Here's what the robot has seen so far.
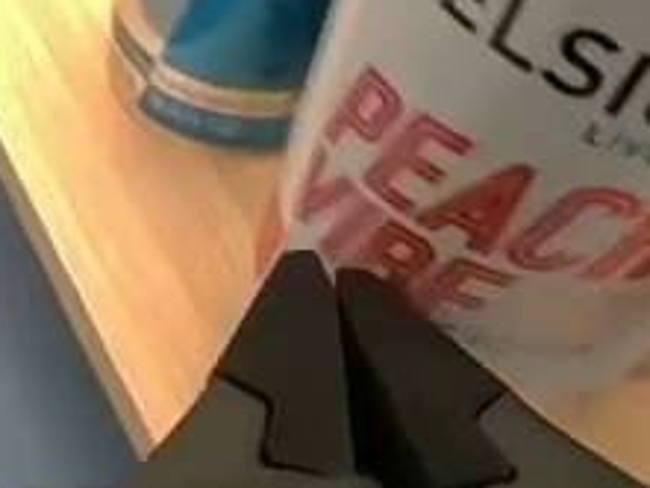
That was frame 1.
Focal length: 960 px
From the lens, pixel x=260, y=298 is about 93 mm away.
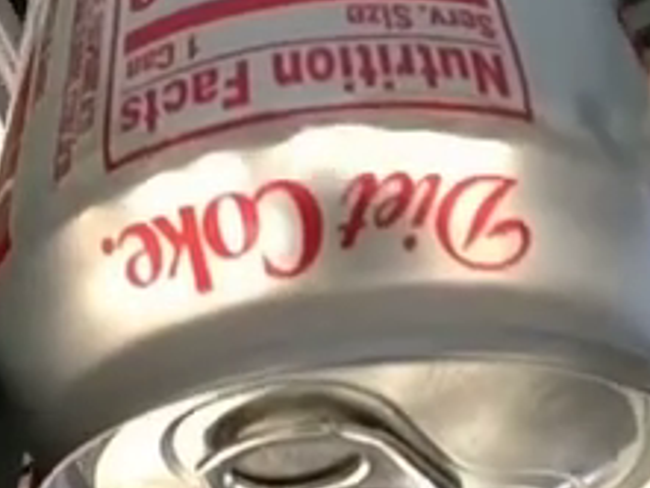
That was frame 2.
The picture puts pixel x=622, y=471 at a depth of 90 mm.
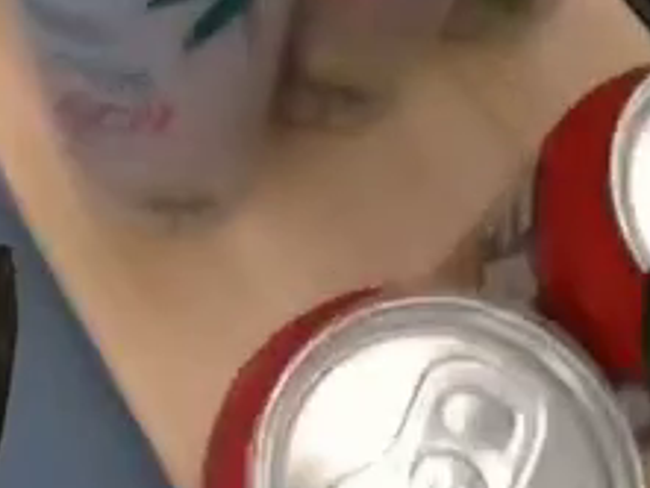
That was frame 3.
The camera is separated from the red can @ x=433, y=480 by 137 mm.
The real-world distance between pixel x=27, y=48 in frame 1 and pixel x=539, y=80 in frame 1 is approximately 144 mm.
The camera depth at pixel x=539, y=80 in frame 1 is 88 mm.
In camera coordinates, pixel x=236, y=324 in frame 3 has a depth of 254 mm.
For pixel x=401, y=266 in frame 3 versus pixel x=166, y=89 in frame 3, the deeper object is pixel x=401, y=266 in frame 3.
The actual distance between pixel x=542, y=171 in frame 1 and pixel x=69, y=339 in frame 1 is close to 145 mm.
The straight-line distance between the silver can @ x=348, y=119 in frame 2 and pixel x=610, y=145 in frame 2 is 21 mm.
